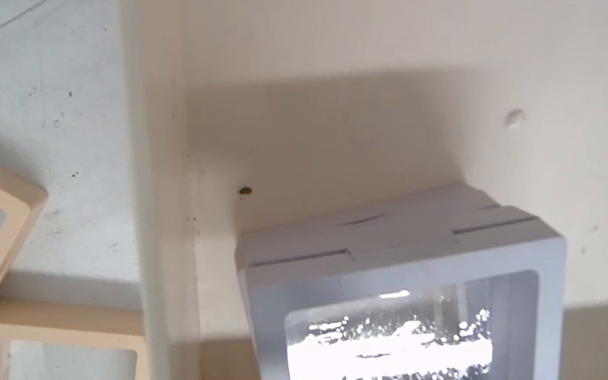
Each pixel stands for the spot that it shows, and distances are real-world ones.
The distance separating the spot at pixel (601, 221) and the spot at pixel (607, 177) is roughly 16 millimetres.
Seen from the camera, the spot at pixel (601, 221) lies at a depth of 185 millimetres.
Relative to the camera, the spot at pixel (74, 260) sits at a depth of 199 millimetres.
